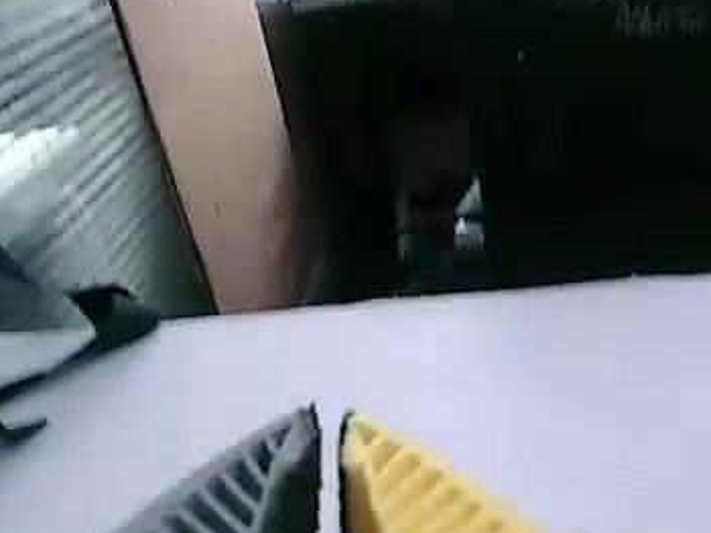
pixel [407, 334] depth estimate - 50 cm
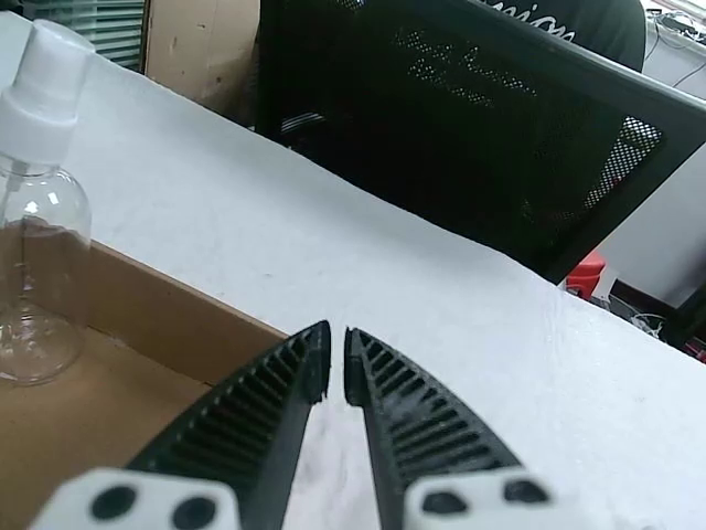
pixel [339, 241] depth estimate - 37 cm
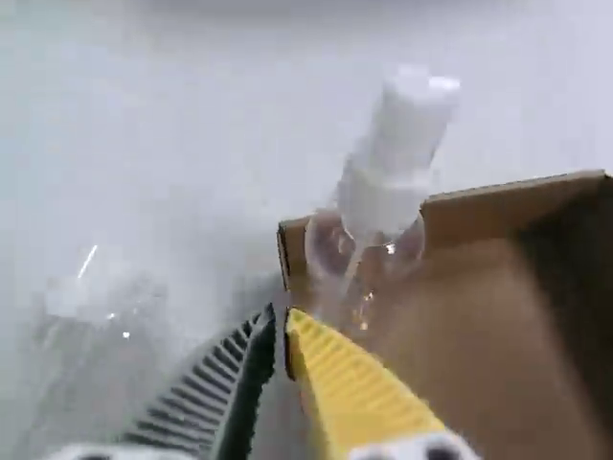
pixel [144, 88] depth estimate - 27 cm
